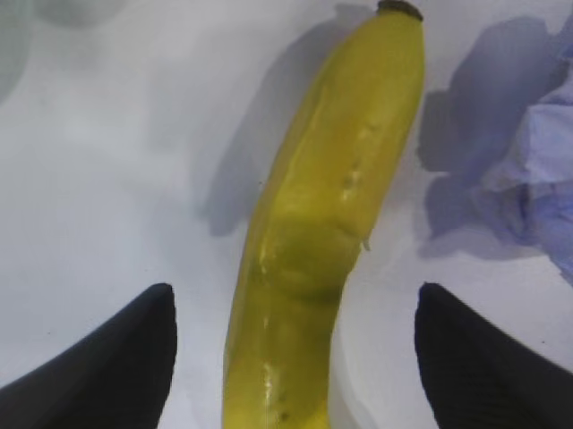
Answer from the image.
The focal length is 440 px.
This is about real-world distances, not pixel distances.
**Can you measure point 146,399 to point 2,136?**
113 mm

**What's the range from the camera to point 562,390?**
70 mm

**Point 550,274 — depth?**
157 mm

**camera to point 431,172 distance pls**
154 mm

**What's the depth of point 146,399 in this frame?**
100 mm

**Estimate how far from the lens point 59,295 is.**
165 mm

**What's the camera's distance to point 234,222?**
159 mm

